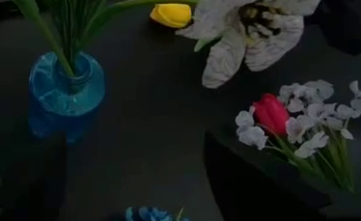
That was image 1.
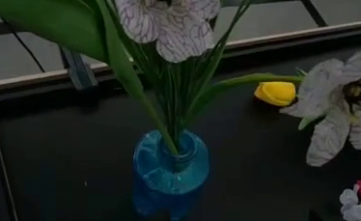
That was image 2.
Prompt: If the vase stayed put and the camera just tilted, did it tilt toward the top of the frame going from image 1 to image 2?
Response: Yes

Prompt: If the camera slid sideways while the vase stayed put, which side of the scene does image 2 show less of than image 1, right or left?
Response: Right

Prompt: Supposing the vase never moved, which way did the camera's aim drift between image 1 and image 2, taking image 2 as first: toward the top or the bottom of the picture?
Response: The bottom

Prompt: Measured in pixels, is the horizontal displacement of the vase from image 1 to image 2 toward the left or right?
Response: Right

